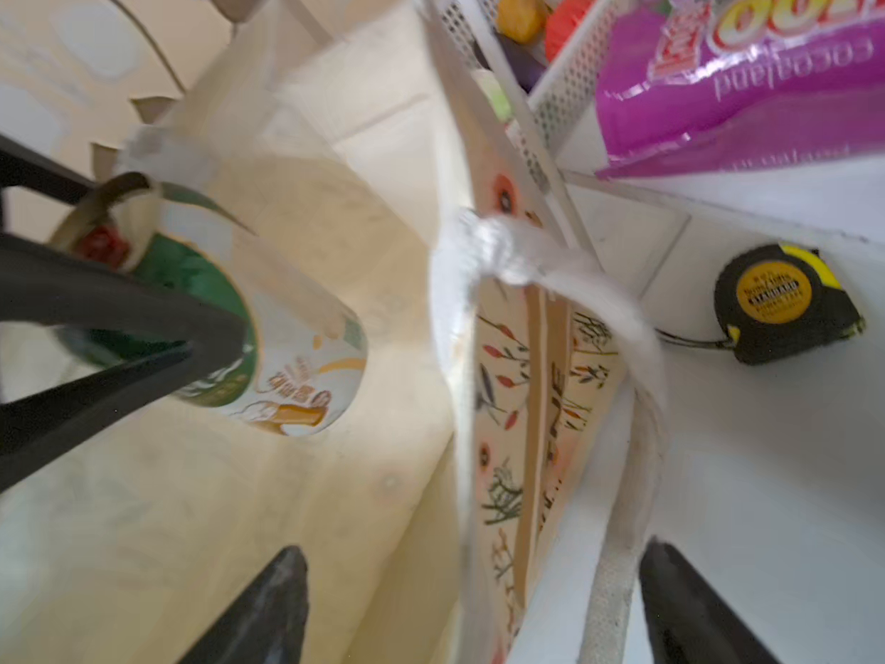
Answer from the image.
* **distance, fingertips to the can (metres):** 0.123
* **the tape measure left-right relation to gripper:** right
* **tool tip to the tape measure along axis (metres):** 0.206
